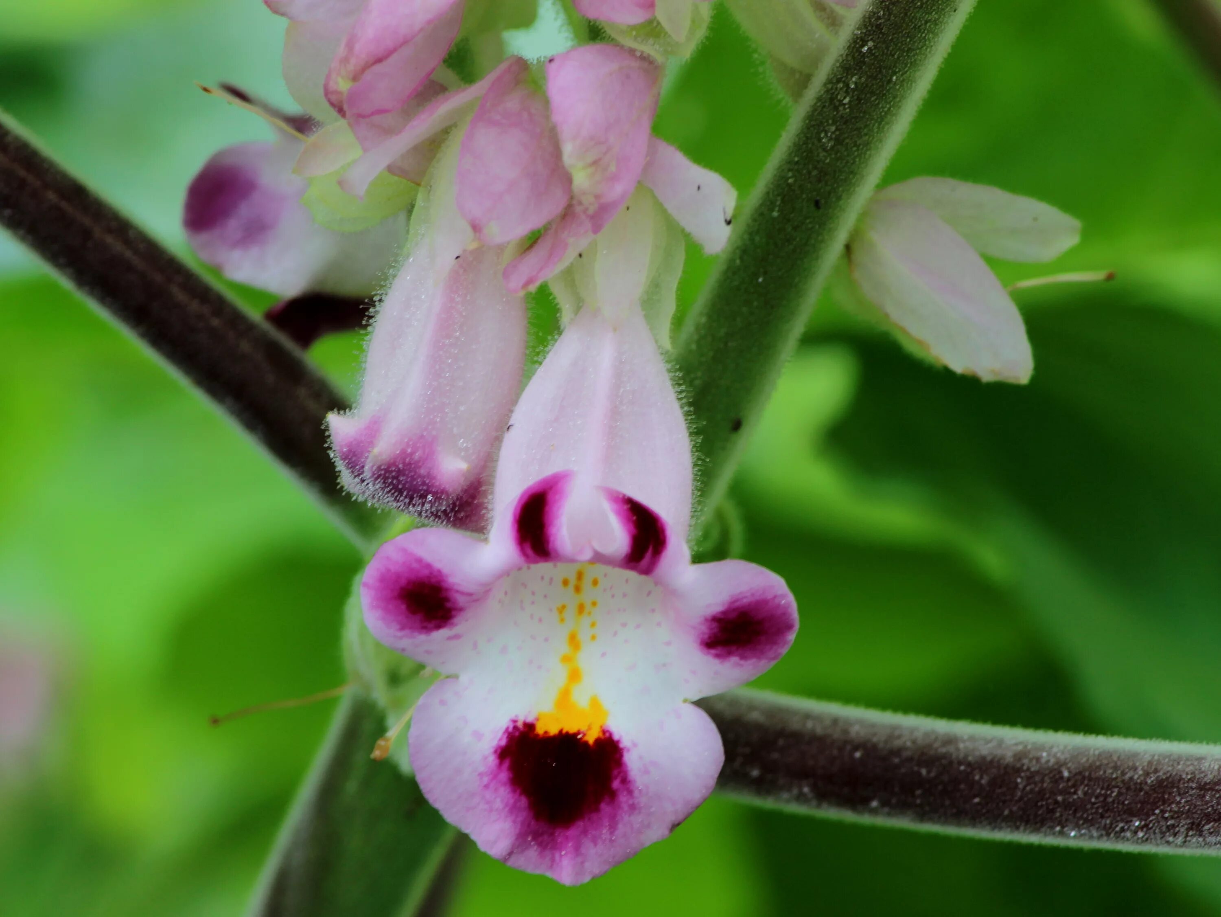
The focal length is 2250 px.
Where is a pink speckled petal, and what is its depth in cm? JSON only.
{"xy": [565, 769], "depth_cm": 10.7}
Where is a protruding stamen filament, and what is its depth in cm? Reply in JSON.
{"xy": [280, 705], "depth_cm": 13.4}
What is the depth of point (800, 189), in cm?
11.8
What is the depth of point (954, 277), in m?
0.12
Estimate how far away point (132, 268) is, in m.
0.13
